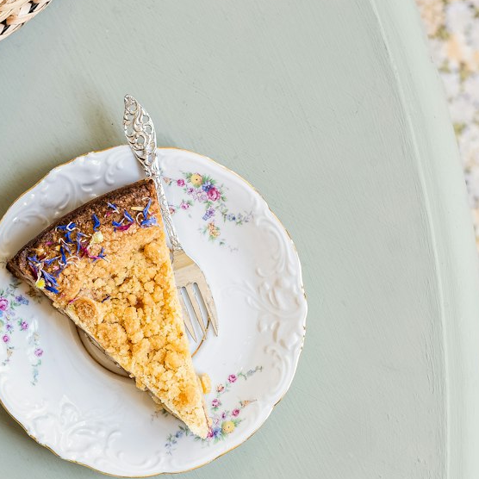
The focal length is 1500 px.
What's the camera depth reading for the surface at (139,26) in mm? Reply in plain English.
839mm, roughly.
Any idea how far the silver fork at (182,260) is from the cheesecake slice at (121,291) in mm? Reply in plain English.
approx 38mm
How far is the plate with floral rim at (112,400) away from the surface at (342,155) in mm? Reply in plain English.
Estimated: 190mm.
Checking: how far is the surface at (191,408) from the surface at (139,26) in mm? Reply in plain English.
I'd say 218mm.
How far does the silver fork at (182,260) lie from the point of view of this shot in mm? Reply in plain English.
Looks like 835mm.
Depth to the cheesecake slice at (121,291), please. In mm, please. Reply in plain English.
Looks like 832mm.
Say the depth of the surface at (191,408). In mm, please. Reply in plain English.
Around 812mm.
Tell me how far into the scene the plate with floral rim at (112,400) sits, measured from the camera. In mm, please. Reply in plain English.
Approximately 835mm.
